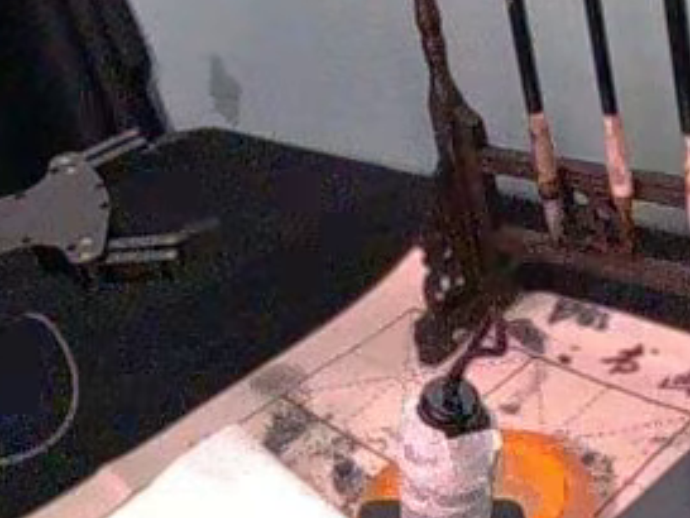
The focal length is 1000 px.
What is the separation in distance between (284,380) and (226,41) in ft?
1.514

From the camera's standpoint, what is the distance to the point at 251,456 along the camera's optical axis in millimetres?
511

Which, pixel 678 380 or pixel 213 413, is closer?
pixel 678 380

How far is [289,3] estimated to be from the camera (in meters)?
0.830

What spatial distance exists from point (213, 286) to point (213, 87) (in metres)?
0.354

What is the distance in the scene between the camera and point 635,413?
1.522ft

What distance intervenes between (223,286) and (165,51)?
1.416 ft

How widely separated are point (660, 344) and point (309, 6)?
1.441 ft

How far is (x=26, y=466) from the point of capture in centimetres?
58.9

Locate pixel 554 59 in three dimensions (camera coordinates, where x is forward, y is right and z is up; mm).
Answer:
(610, 131, 125)

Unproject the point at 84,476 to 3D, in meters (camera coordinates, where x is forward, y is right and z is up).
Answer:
(0.560, -0.142, -0.119)

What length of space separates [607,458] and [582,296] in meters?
0.134

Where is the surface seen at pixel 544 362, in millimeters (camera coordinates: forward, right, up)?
(520, 105, -54)

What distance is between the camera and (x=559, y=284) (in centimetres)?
57.6

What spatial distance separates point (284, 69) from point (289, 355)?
361 millimetres

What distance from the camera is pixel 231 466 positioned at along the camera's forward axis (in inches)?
19.97

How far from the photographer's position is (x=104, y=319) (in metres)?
0.730

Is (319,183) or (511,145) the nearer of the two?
(511,145)

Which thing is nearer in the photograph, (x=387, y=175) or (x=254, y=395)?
(x=254, y=395)

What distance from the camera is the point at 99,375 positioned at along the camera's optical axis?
0.657 m

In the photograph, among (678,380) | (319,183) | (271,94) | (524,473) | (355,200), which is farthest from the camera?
(271,94)

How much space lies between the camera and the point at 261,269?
72.5 cm

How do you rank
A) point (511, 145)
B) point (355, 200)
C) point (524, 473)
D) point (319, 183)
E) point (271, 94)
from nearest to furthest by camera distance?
point (524, 473) → point (511, 145) → point (355, 200) → point (319, 183) → point (271, 94)
